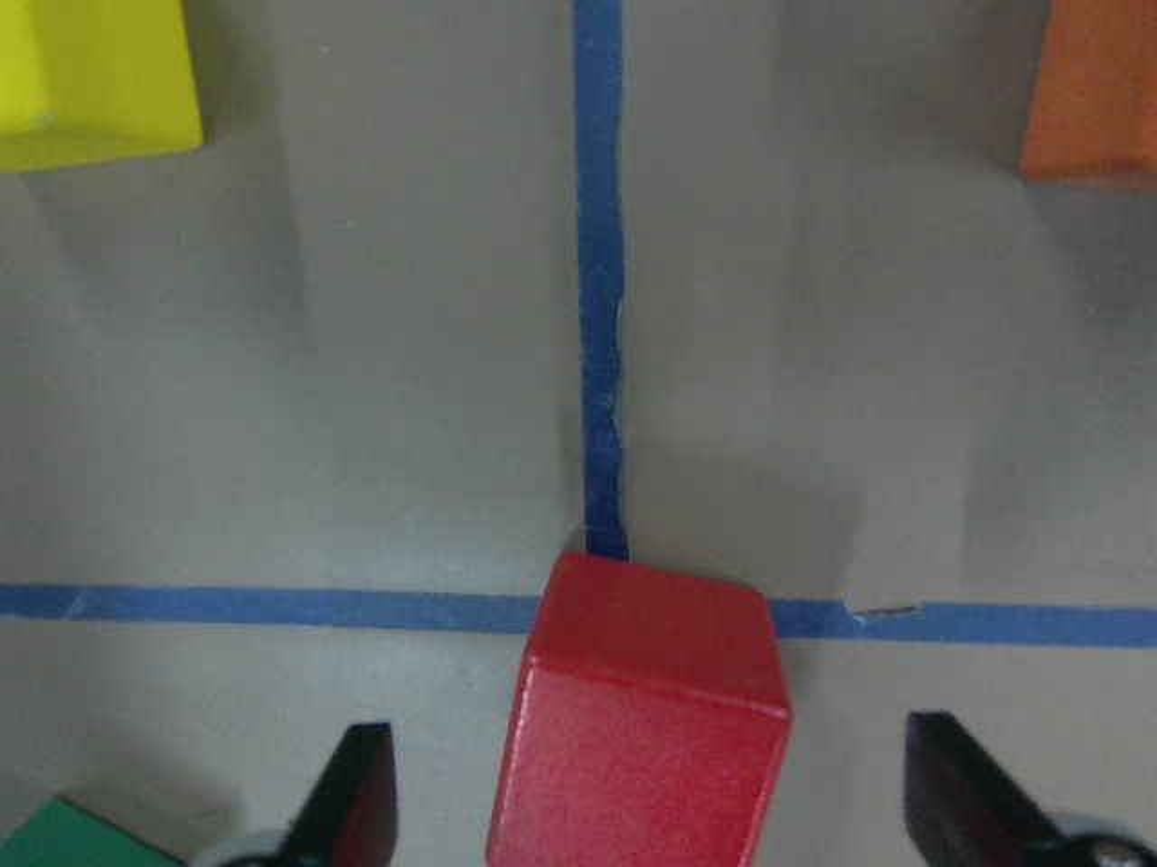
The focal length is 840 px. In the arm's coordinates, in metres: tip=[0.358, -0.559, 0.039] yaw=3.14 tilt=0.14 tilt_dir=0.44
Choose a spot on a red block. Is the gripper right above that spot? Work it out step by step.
Red block: pixel (653, 717)
Spot straight below the gripper: (644, 735)
Offset right in the image ≈ 0.002 m
Offset up in the image ≈ 0.009 m
Image right, in the arm's axes = (cos(yaw), sin(yaw)) = (cos(3.14), sin(3.14)) = (-1.000, 0.002)
Image up, in the arm's axes = (-sin(yaw), cos(yaw)) = (-0.002, -1.000)
Move = offset right × image right + offset up × image up = 0.002 × (-1.000, 0.002) + 0.009 × (-0.002, -1.000) = (-0.002, -0.009) m
New position = tip + move = (0.358, -0.559) + (-0.002, -0.009) = (0.356, -0.568) m
Length of the move = √((-0.002)² + (-0.009)²) = 0.009 m
Lined up (within 0.02 m)? 0.009 < 0.02, so yes
